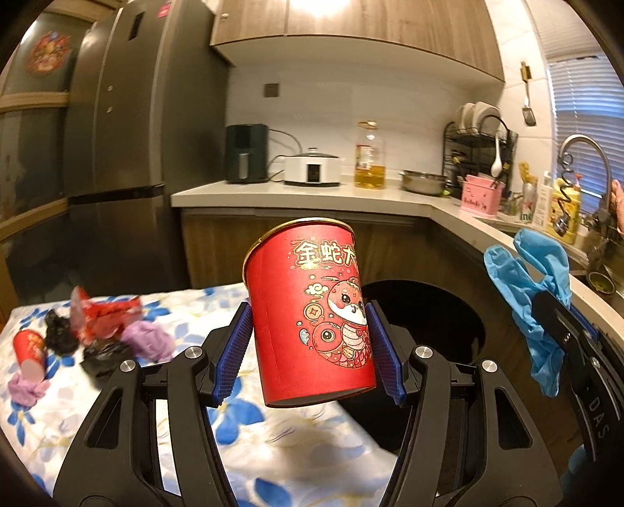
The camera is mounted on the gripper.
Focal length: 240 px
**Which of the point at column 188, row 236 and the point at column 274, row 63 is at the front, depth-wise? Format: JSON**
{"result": "point at column 188, row 236"}

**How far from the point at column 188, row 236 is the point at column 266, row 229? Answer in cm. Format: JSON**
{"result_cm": 34}

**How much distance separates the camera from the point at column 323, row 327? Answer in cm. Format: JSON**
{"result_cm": 9}

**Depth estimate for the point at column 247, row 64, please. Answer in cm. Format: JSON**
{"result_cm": 107}

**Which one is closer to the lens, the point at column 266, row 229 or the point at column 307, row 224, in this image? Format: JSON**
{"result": "point at column 307, row 224"}

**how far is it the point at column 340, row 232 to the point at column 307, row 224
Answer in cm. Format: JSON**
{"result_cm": 2}

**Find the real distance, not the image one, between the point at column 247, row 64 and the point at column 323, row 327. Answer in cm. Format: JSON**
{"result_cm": 153}

